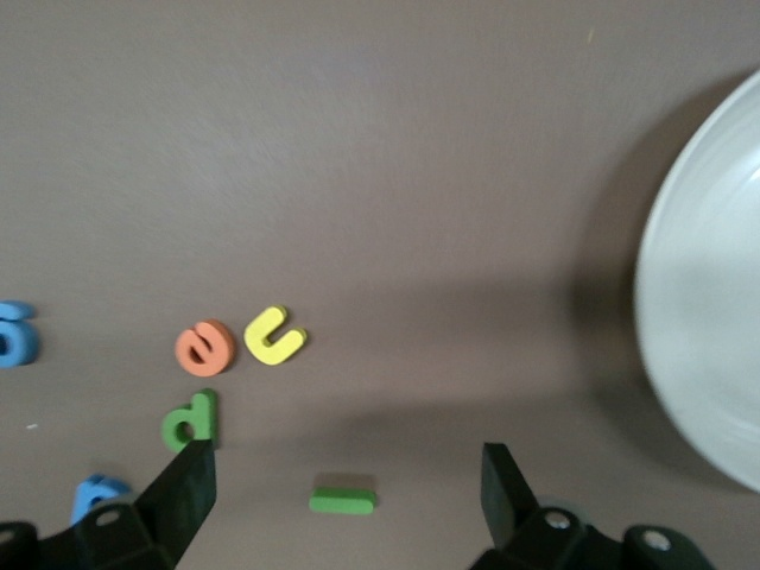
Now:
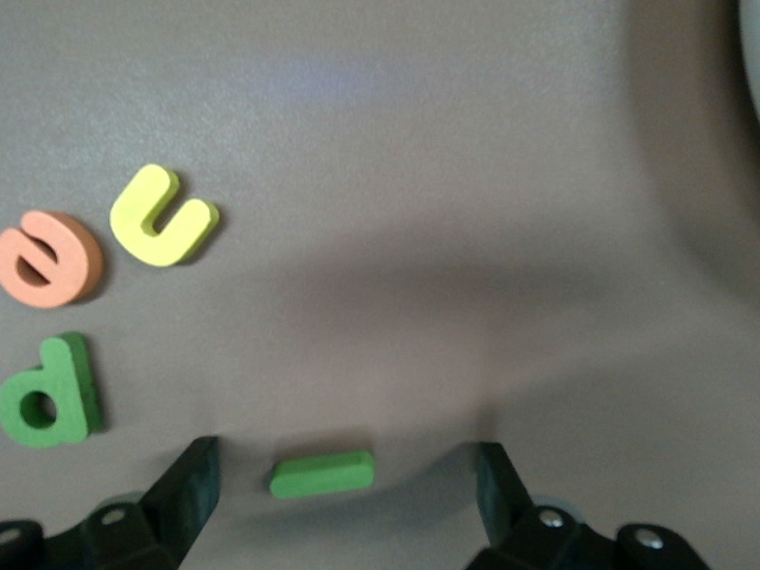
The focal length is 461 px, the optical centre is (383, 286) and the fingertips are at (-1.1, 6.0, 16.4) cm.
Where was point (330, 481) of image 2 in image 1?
[345, 506]
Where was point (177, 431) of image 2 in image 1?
[258, 456]
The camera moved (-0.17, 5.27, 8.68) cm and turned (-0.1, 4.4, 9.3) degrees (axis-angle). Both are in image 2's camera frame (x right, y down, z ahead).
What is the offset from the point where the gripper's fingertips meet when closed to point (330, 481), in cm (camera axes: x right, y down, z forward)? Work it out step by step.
Match in image 1: (345, 506)
Lens distortion: small
With the camera's turn undone = (345, 506) rotated by (0.1, -4.4, -9.3) degrees = (346, 513)
Parallax in y = 513 - 481 = 32 px
Pixels from centre = 513 - 286 = 227 px
Depth = (focal length × move down - pixels from centre × move ahead) / parallax = (461 × 5.27 - 227 × 8.68) / 32 = (2429.47 - 1970.36) / 32 = 459.11 / 32 = 14.3 cm
Right of the camera = (x - centre x) × depth / focal length = (330 - 383) × 14.3 / 461 = -1.6 cm
Down from the camera = (y - centre y) × depth / focal length = (481 - 286) × 14.3 / 461 = 6.0 cm
Offset = (right, down, depth) - fingertips = (-1.6, 6.0, 14.3) - (-1.1, 6.0, 16.4) = (-0.5, 0.0, -2.1) cm
Between the fingers? yes
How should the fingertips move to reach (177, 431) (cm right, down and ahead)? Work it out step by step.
Match in image 1: (258, 456)
Lens distortion: small
With the camera's turn undone = (258, 456) rotated by (0.1, -4.4, -9.3) degrees = (249, 480)
Parallax in x = 249 - 177 = 72 px
Pixels from centre = 249 - 383 = -134 px
Depth = (focal length × move right - pixels from centre × move ahead) / parallax = (461 × (-0.17) - (-134) × 8.68) / 72 = (-78.37 - (-1163.12)) / 72 = 1084.75 / 72 = 15.1 cm
Right of the camera = (x - centre x) × depth / focal length = (177 - 383) × 15.1 / 461 = -6.7 cm
Down from the camera = (y - centre y) × depth / focal length = (431 - 286) × 15.1 / 461 = 4.7 cm
Offset = (right, down, depth) - fingertips = (-6.7, 4.7, 15.1) - (-1.1, 6.0, 16.4) = (-5.6, -1.3, -1.3) cm
Between the fingers? no
